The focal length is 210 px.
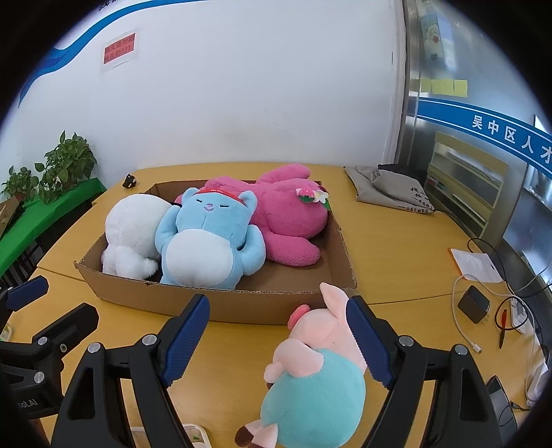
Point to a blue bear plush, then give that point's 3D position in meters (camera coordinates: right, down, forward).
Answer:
(207, 241), at (-0.093, 0.004, 0.274)

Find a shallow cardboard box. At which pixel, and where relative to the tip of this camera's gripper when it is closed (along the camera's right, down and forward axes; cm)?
[221,303], offset (-6.9, 4.3, 11.6)

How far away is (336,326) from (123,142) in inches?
49.02

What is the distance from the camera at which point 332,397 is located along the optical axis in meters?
0.13

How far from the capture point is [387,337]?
0.07 meters

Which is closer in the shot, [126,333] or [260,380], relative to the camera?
[260,380]

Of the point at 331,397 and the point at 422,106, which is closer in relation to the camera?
the point at 331,397

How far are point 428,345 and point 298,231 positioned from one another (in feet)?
1.00

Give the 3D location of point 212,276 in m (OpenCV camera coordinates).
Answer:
(-0.085, 0.051, 0.267)

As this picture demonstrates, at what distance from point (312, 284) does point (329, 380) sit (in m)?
0.21

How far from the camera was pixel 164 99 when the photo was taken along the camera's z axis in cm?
73.0

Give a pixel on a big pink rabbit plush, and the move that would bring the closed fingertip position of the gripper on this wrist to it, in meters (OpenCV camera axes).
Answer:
(286, 214), offset (0.017, -0.080, 0.248)

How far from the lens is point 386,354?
0.208ft

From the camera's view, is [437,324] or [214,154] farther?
[214,154]

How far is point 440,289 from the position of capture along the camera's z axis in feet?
1.06

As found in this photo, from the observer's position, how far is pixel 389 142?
86.3 cm

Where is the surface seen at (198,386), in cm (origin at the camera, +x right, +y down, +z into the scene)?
(-9.6, 18.4, 20.2)

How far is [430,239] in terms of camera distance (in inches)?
18.54

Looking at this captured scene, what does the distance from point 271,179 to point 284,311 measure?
0.30 metres

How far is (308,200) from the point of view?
13.91 inches

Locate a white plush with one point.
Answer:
(130,231)

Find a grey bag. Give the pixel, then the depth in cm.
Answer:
[393,190], 62.6 cm
